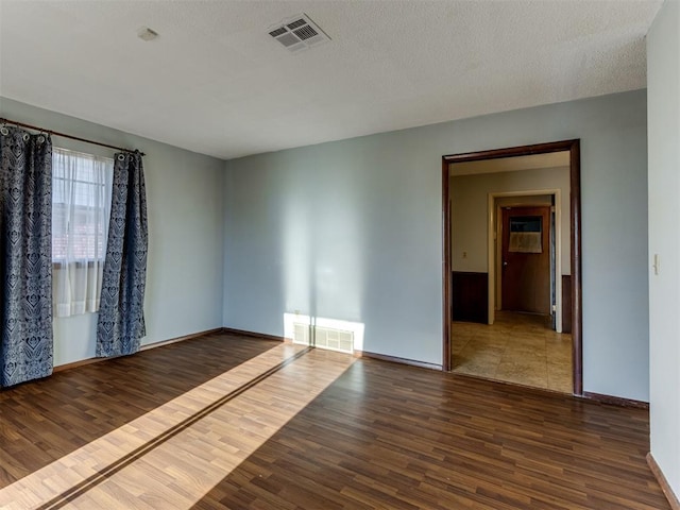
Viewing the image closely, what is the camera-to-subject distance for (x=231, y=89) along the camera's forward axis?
2838 mm

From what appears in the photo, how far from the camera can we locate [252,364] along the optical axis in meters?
3.68

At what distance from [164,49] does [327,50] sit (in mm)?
1058

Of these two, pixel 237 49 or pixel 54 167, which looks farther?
pixel 54 167

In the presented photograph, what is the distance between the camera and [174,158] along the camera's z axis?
14.7 ft

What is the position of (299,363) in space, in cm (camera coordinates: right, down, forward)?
(-44, 116, 371)

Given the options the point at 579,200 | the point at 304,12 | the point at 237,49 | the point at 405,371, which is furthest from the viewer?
the point at 405,371

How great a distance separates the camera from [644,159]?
2.71 m

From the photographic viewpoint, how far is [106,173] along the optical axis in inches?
147

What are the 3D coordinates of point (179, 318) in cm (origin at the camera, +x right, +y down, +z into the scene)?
(-210, 83, 456)

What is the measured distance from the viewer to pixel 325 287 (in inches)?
169

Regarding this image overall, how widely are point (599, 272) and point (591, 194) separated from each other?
0.64 metres

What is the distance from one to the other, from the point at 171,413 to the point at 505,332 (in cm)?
455

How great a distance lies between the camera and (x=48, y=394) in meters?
2.88

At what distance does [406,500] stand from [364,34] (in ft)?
8.40

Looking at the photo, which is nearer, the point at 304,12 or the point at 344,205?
the point at 304,12

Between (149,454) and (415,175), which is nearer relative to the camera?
(149,454)

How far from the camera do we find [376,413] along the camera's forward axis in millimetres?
2607

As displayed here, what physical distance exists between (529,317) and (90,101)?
692cm

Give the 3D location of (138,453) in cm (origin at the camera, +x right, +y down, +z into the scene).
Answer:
(-121, 119, 210)

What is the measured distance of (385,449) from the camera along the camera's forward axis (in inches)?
84.0

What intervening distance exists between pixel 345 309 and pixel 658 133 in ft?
10.1

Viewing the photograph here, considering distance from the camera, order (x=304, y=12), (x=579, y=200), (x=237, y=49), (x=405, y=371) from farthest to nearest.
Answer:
(x=405, y=371), (x=579, y=200), (x=237, y=49), (x=304, y=12)
